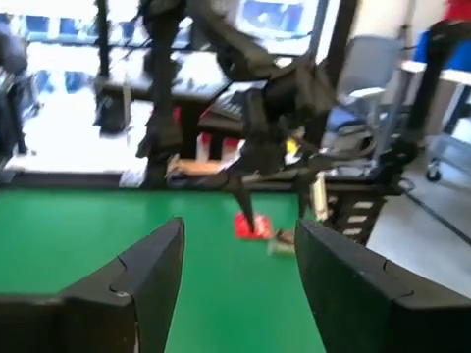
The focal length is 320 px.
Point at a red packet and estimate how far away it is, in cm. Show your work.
Pixel: (263, 231)
Edges: (235, 226), (270, 226)
Span in pixels = 270 - 235 = 35 px
Actual span ≈ 7.3 cm
Distance = focal length * actual span / span in pixels = 320 * 7.3 / 35 = 66.7 cm
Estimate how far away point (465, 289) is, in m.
1.699
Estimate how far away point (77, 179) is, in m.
0.745
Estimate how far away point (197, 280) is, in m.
0.516
